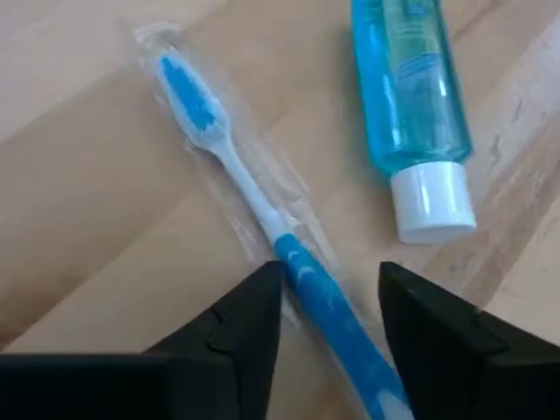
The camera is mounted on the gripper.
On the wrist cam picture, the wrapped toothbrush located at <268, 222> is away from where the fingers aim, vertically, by 16 mm up.
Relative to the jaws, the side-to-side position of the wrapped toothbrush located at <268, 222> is 17 mm left.
